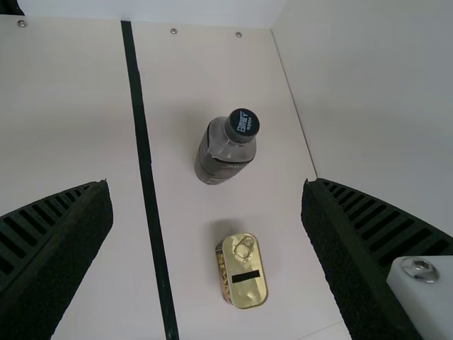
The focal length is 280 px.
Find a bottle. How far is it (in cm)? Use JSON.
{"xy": [227, 149], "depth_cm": 35.1}
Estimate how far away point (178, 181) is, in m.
0.455
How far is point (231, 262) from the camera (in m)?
0.391
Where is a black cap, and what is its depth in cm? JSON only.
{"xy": [243, 123], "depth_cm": 33.0}
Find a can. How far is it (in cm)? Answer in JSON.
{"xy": [243, 280], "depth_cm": 38.7}
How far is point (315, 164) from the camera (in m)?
0.545
